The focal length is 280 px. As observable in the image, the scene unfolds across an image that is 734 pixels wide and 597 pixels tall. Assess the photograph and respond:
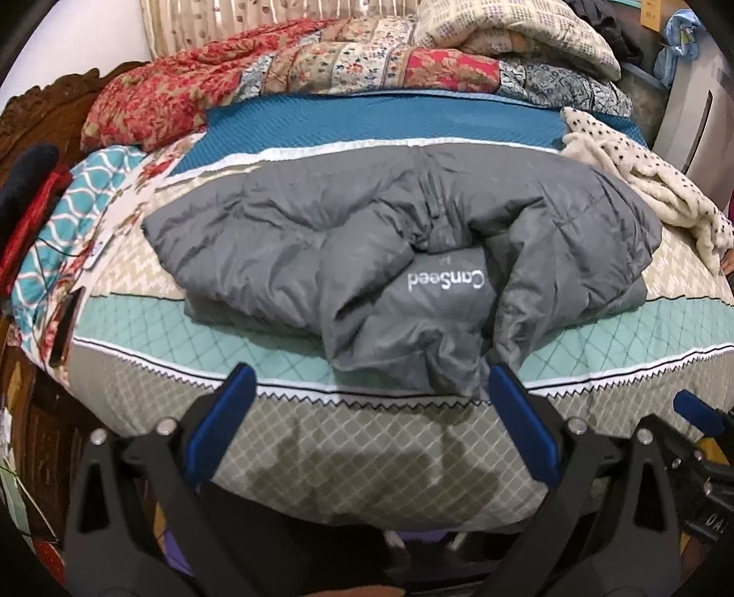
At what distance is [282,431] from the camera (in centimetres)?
19.9

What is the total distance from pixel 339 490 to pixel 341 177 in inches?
10.05

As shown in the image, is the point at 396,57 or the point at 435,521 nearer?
the point at 435,521

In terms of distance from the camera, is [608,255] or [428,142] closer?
[608,255]

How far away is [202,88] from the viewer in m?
0.56

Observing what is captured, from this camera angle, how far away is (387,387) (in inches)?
8.53

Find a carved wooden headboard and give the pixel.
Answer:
(41, 110)

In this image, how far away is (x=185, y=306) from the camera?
0.845 ft

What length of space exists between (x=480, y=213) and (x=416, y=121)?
1.446ft

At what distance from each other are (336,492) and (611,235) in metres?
0.32

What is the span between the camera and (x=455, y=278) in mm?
176

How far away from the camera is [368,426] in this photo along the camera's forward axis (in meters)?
0.20

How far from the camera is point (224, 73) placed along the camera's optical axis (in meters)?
0.58

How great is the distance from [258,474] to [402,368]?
158mm

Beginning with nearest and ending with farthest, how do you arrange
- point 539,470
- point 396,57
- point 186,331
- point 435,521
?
point 539,470 → point 435,521 → point 186,331 → point 396,57

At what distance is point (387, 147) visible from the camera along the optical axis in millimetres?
246

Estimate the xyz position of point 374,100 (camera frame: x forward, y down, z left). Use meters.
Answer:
(0.574, -0.460, -0.009)

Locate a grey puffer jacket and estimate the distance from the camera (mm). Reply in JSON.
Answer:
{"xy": [395, 257], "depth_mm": 173}

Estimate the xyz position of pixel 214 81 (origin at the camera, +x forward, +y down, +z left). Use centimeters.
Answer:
(56.5, -61.6, 45.8)
